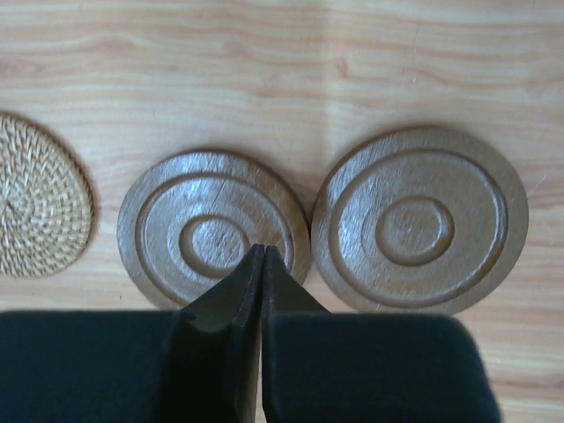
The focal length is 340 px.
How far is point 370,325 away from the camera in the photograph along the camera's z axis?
0.033 metres

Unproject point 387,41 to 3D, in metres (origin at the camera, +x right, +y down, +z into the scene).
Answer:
(0.050, -0.077, 0.156)

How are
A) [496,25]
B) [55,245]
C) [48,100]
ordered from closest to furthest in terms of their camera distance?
1. [496,25]
2. [48,100]
3. [55,245]

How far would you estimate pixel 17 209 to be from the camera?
0.198 m

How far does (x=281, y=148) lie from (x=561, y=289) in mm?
179

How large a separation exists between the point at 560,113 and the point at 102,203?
24.3 centimetres

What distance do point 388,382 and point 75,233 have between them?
8.53 inches

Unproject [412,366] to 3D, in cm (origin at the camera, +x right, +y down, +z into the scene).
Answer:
(1.2, 1.4, 3.0)

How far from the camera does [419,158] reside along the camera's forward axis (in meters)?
0.164

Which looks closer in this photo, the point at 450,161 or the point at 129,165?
the point at 450,161

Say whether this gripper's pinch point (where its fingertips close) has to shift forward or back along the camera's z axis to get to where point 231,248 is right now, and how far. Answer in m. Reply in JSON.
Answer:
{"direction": "forward", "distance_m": 0.050}

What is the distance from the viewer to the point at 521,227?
17.2 cm

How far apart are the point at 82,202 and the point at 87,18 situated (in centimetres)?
9.5

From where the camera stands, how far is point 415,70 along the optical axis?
0.524ft

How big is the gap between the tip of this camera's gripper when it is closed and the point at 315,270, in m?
0.063

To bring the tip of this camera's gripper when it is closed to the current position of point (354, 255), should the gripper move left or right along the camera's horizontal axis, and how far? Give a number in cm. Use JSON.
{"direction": "right", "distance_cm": 4.8}

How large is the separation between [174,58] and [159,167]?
5.5 cm

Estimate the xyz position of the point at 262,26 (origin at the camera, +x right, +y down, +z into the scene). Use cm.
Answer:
(-0.8, -8.5, 15.8)

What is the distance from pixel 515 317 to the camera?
0.664ft

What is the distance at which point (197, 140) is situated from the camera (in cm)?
18.0

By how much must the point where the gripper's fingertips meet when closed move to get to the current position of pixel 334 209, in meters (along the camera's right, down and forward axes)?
(0.035, -0.019, 0.030)

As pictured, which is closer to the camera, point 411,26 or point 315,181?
point 411,26

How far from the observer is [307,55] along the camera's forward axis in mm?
161

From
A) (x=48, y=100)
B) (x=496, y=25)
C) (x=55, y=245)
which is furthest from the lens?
(x=55, y=245)

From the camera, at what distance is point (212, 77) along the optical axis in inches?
6.62

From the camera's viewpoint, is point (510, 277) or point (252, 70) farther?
point (510, 277)

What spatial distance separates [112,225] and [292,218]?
0.354ft
